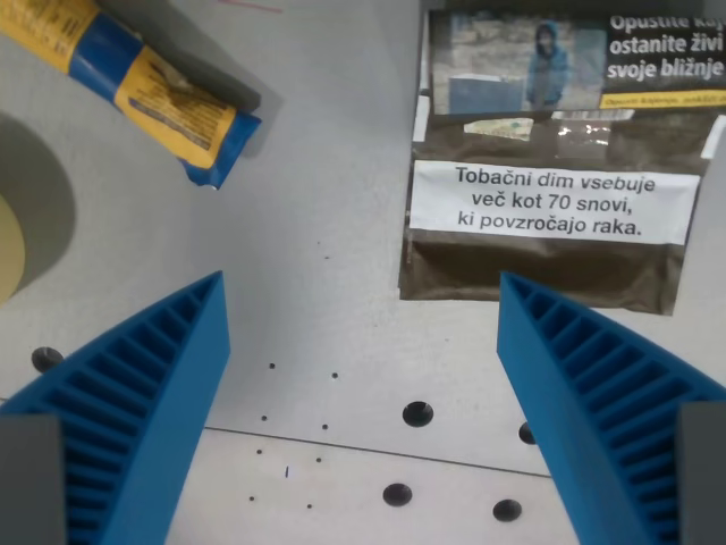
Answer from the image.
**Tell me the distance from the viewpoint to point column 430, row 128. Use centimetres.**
I'd say 32.6 cm.

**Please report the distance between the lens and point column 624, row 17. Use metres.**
About 0.282 m.

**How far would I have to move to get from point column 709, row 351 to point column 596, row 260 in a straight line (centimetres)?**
9.1 cm

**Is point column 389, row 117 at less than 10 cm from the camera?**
No.

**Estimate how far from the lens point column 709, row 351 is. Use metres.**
Estimated at 0.381 m.

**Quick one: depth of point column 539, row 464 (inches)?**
It's roughly 16.3 in from the lens.

